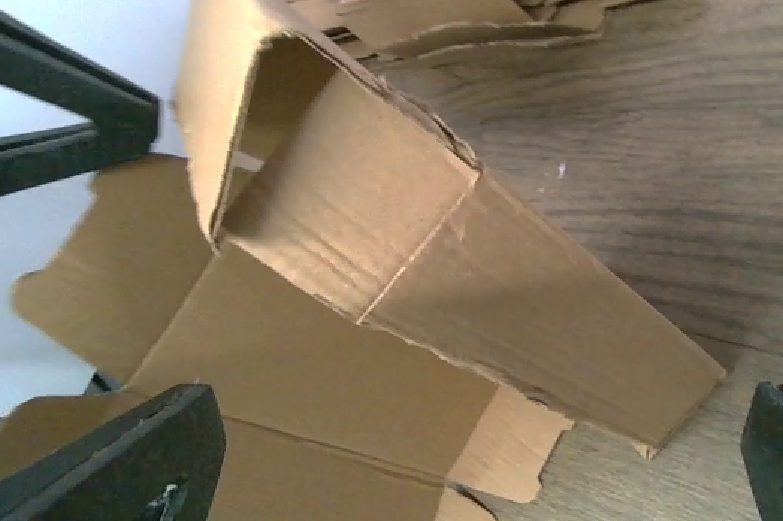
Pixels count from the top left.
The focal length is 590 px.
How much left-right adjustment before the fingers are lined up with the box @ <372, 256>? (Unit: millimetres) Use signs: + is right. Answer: -28
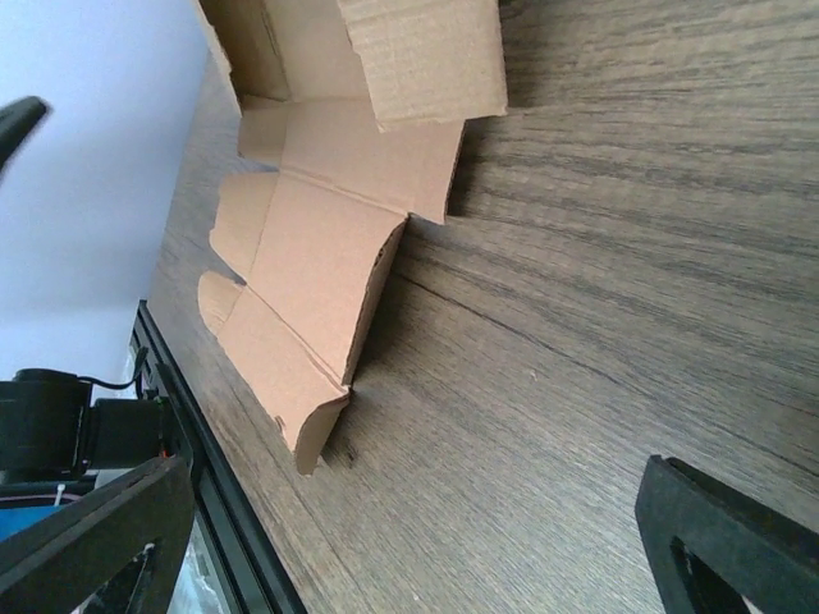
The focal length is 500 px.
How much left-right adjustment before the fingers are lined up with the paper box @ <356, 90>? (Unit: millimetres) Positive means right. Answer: -35
